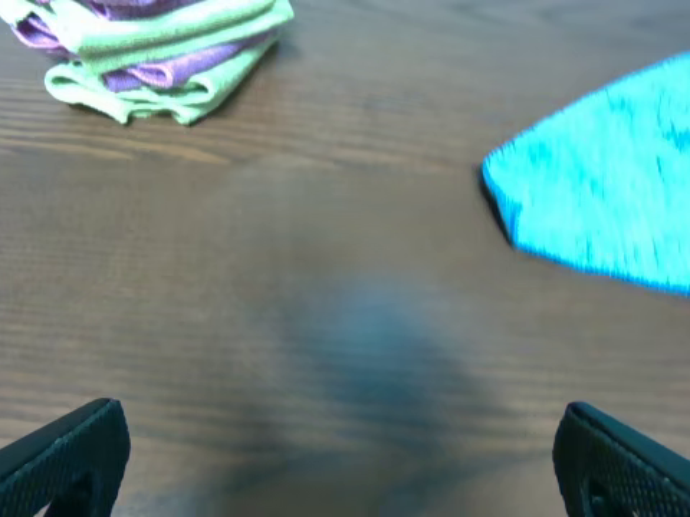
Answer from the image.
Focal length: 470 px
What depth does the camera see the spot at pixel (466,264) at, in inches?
Roughly 10.8 inches from the viewpoint.
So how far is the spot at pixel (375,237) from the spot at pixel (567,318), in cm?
Best guess: 11.5 centimetres.
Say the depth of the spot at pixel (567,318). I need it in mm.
It's roughly 259 millimetres from the lens.
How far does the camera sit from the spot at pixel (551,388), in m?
The camera is 0.233 metres from the spot at pixel (551,388).
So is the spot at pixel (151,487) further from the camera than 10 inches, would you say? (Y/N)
N
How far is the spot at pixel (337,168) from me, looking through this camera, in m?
I'd estimate 0.311 metres.
